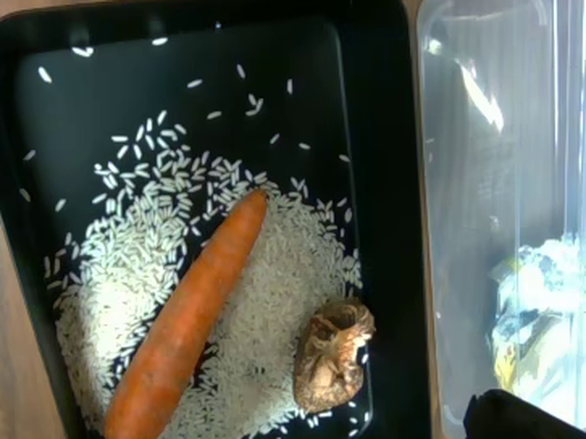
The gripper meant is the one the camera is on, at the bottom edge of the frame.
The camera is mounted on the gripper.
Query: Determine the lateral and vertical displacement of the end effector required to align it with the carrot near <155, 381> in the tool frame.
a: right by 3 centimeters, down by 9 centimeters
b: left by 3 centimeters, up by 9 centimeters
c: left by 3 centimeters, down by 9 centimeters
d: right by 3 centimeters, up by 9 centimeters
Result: c
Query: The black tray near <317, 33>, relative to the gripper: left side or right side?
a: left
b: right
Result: b
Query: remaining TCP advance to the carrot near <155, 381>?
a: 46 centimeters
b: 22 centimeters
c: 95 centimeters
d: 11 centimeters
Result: d
